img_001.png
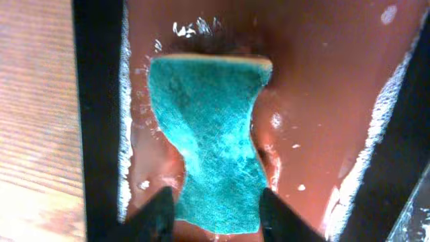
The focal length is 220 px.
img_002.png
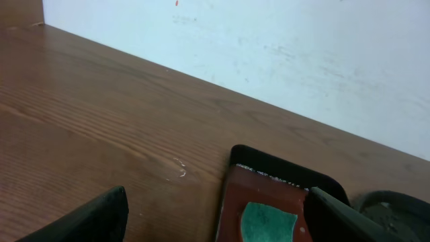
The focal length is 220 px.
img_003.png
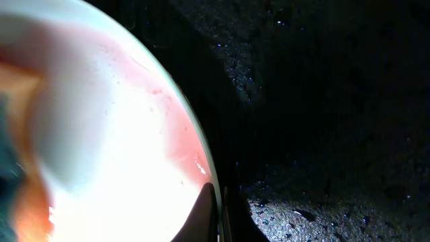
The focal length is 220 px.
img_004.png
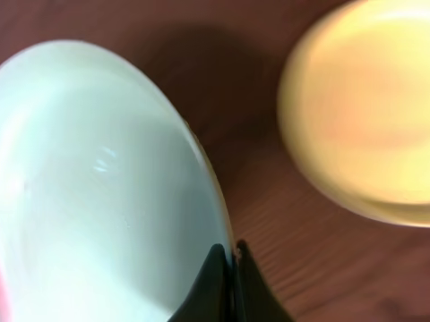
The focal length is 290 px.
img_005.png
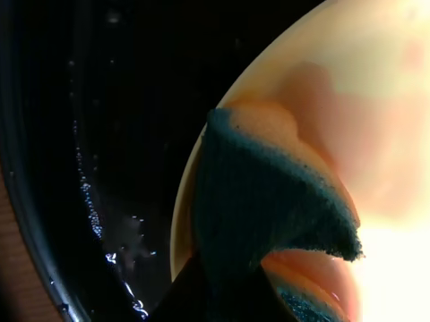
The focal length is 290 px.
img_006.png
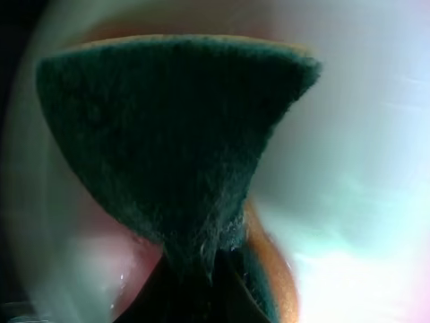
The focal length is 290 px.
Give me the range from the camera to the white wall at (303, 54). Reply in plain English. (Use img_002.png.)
Looks like 518 millimetres.
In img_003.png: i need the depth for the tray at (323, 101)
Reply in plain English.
Roughly 81 millimetres.
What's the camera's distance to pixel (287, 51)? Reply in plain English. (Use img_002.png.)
518 millimetres, roughly.
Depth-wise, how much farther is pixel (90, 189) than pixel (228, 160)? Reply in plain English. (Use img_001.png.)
Pixel (90, 189) is farther by 22 millimetres.
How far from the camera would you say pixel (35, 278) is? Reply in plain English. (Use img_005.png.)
Approximately 124 millimetres.
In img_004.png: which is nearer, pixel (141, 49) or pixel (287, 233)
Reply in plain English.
The closer one is pixel (287, 233).
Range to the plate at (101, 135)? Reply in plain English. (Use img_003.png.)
It's 119 millimetres away.
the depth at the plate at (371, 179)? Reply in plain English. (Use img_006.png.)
About 104 millimetres from the camera.
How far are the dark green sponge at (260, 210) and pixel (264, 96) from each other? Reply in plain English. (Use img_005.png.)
Estimated: 38 millimetres.
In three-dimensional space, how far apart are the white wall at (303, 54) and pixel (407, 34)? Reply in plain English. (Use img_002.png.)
Just about 219 millimetres.
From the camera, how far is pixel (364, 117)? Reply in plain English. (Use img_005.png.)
Its depth is about 97 millimetres.
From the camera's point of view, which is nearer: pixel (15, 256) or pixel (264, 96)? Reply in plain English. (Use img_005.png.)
Pixel (264, 96) is in front.
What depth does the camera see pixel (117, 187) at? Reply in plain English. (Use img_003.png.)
Approximately 121 millimetres.
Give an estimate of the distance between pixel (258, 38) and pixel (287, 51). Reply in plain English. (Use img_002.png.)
Straight line: 77 millimetres.
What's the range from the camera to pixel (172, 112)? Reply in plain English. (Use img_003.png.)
It's 102 millimetres away.
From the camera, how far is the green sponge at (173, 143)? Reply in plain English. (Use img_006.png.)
Its depth is about 89 millimetres.
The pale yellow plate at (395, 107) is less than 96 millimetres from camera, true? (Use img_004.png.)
no
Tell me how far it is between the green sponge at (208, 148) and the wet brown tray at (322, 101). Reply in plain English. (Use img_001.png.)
Roughly 78 millimetres in a straight line.
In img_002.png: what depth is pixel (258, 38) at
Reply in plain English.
Somewhere near 508 millimetres.
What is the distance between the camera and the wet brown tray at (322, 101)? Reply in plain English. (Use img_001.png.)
Around 137 millimetres.
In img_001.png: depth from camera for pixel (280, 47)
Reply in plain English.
The camera is 130 millimetres from pixel (280, 47).
